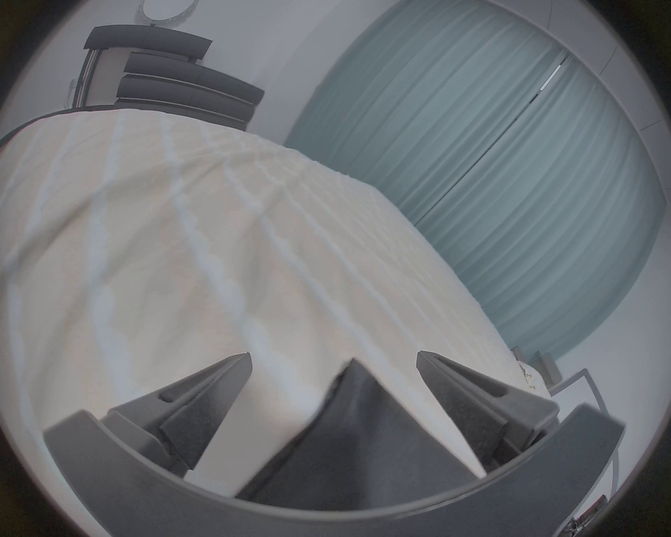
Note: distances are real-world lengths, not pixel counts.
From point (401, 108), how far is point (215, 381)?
1.714 meters

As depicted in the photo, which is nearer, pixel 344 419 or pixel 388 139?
pixel 344 419

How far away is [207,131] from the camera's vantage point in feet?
0.798

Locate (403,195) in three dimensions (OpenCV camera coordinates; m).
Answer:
(0.504, -0.535, 1.218)

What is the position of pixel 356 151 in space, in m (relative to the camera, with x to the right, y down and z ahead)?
(0.184, -0.980, 1.341)

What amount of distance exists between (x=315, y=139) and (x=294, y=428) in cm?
201.0

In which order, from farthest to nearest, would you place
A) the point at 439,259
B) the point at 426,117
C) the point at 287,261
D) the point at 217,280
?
the point at 426,117
the point at 439,259
the point at 287,261
the point at 217,280

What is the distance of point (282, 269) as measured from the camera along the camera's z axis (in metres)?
0.157

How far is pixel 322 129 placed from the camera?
148.2 centimetres

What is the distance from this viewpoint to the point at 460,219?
105.0 centimetres

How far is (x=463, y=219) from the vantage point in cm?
103.8

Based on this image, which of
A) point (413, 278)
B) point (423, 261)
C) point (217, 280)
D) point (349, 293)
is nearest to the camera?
point (217, 280)

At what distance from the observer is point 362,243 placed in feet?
1.016

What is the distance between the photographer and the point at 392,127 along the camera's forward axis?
113.3 cm

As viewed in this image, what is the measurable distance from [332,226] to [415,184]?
1182mm

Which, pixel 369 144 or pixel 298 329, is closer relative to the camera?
pixel 298 329

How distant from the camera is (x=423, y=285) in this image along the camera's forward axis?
1.222 feet

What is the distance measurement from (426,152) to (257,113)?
160.7cm

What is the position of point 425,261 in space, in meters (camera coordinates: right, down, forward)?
(0.298, -0.024, 0.552)

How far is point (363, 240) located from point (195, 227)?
25.6 cm

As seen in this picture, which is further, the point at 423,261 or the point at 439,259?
the point at 439,259

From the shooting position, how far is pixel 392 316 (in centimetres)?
21.6

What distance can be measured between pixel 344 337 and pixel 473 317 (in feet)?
2.065
